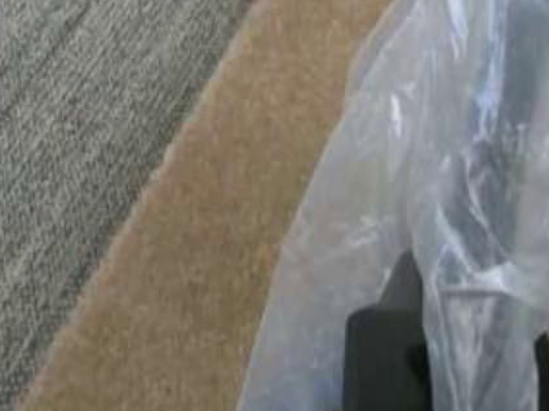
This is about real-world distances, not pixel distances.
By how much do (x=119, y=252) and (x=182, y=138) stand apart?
8.2 centimetres

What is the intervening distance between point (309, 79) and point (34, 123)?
0.662 feet

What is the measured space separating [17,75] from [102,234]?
120mm

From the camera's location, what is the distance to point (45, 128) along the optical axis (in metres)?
0.481

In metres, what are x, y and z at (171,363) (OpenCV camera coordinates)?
(-0.065, 0.077, 0.414)

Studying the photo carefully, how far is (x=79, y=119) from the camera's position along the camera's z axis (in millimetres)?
486

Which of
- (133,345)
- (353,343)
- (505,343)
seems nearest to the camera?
(505,343)

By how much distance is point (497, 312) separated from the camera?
96 millimetres

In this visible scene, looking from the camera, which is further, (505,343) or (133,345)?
(133,345)

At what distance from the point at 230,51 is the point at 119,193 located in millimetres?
128

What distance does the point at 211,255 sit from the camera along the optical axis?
44.8cm

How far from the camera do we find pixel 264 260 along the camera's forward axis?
0.450 metres

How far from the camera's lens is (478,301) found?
9.8cm

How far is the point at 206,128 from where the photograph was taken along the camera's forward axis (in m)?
0.491

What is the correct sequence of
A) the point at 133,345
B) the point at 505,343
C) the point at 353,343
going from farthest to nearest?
the point at 133,345 → the point at 353,343 → the point at 505,343

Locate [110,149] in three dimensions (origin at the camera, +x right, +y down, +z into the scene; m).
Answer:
(-0.114, -0.028, 0.478)

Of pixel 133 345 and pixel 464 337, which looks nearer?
pixel 464 337

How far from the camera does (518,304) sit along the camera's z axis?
0.096 m

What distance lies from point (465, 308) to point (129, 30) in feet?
1.515

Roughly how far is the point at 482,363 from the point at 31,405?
0.360 meters

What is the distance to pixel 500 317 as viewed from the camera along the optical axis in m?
0.096

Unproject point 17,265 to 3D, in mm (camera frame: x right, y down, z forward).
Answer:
(-164, 31, 436)
